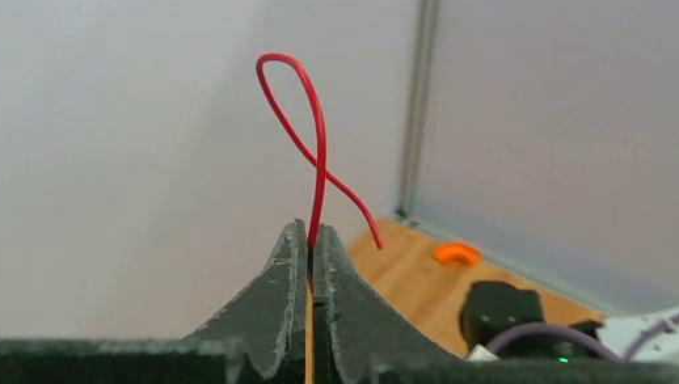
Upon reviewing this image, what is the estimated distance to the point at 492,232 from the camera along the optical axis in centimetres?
114.9

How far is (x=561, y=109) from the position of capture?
3.131 feet

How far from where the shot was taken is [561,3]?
2.882ft

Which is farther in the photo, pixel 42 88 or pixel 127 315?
pixel 127 315

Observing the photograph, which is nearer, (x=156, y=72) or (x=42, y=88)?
(x=42, y=88)

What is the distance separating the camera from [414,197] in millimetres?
1221

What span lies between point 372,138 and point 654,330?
606 mm

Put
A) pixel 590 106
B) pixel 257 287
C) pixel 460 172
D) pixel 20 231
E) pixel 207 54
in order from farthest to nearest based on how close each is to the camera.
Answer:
pixel 460 172, pixel 590 106, pixel 207 54, pixel 20 231, pixel 257 287

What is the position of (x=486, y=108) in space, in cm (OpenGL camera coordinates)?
(26.6, 15.3, -103.3)

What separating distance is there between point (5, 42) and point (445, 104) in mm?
788

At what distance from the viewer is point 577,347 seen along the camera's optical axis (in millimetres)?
528

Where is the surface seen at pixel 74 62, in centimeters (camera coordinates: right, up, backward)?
(-24.4, 11.9, -50.4)

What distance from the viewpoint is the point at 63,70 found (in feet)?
1.637

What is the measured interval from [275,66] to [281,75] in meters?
0.021

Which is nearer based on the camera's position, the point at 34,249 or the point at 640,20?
the point at 34,249

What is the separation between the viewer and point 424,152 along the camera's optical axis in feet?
3.800

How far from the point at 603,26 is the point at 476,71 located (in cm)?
22.0

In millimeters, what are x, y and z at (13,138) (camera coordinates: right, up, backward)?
(-286, 47, -482)

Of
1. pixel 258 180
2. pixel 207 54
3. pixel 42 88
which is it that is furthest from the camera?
pixel 258 180

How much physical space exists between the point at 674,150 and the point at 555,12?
0.279 meters

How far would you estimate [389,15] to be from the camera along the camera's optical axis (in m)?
0.938

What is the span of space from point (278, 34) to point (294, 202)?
27.9 cm

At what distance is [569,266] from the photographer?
3.543 ft
